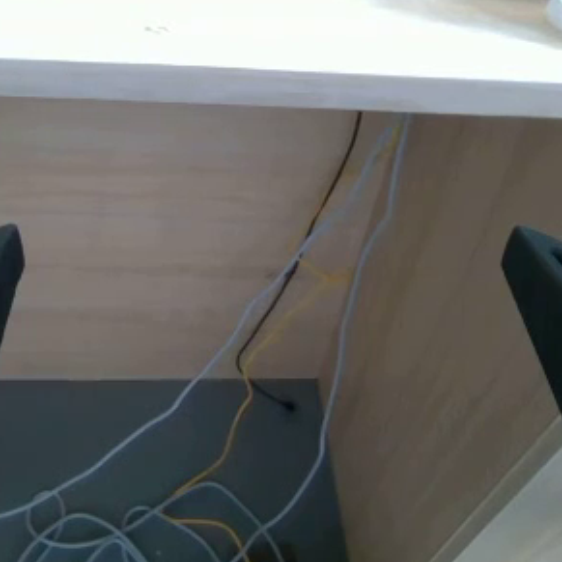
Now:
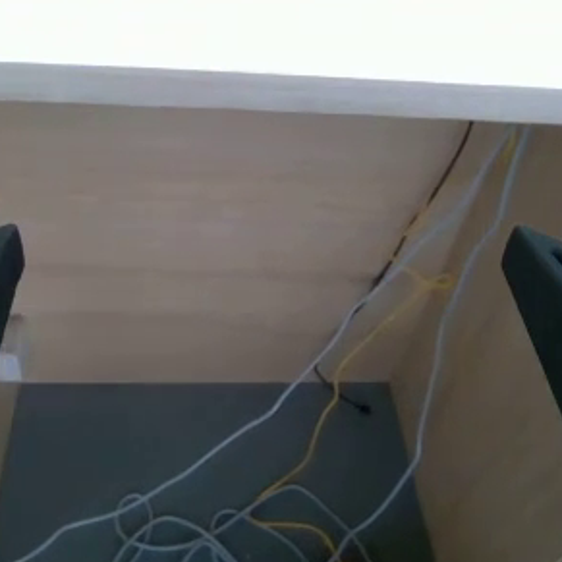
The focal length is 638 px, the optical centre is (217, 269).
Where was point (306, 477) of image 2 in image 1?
[222, 474]
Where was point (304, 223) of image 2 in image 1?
[204, 217]
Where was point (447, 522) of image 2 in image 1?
[356, 519]
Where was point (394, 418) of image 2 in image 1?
[317, 414]
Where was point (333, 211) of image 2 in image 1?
[231, 205]
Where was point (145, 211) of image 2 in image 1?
[41, 205]
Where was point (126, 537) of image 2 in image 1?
[36, 534]
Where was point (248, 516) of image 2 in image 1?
[160, 513]
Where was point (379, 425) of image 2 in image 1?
[300, 422]
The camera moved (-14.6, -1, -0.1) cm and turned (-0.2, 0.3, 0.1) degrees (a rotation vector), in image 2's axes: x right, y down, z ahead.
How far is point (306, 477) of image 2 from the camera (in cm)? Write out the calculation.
In image 1: (222, 474)
Lens distortion: small
With the camera's turn undone = (222, 474) rotated by (0.2, -0.3, -0.1) degrees = (219, 472)
Parallax in x = 219 − 306 = -87 px
Pixels from centre = 219 − 217 = 2 px
Depth = (focal length × move right − pixels from centre × move ahead) ÷ parallax = (638 × (-14.6) − 2 × (-0.1)) ÷ (-87) = (-9314.8 − (-0.2)) ÷ (-87) = -9314.6 ÷ (-87) = 107.1 cm
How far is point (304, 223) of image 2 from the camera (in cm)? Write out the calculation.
In image 1: (204, 217)
Lens distortion: small
With the camera's turn undone = (204, 217) rotated by (0.2, -0.3, -0.1) degrees = (201, 215)
Parallax in x = 201 − 304 = -103 px
Pixels from centre = 201 − 217 = -16 px
Depth = (focal length × move right − pixels from centre × move ahead) ÷ parallax = (638 × (-14.6) − (-16) × (-0.1)) ÷ (-103) = (-9314.8 − 1.6) ÷ (-103) = -9316.4 ÷ (-103) = 90.5 cm
